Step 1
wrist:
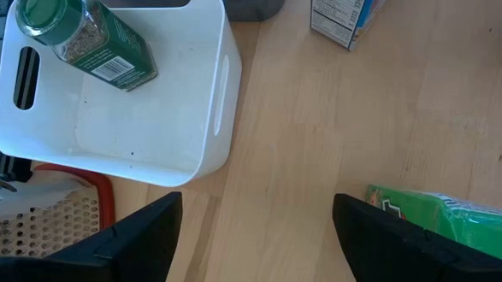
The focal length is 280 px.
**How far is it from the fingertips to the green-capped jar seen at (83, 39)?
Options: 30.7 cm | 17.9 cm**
17.9 cm

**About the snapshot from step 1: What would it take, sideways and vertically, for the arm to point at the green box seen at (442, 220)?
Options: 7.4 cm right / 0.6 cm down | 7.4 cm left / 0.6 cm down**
7.4 cm right / 0.6 cm down

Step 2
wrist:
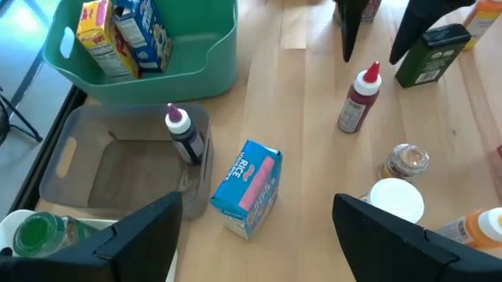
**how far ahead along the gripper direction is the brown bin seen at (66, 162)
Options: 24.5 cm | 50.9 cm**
24.5 cm

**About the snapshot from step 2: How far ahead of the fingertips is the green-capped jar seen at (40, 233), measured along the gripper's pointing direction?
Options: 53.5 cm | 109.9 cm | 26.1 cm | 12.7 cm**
12.7 cm

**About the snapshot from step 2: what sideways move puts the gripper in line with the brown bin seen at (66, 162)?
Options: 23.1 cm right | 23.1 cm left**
23.1 cm left

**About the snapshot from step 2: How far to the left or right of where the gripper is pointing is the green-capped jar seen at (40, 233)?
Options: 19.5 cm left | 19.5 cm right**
19.5 cm left

